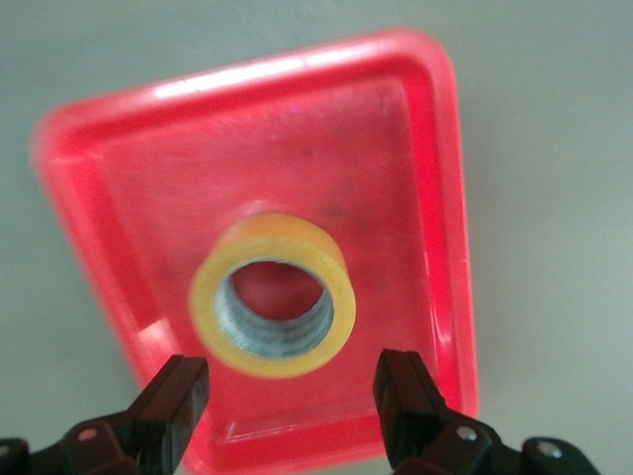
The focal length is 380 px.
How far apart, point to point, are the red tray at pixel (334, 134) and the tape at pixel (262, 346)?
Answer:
I get 0.163 metres.
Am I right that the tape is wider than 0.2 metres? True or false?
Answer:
False.
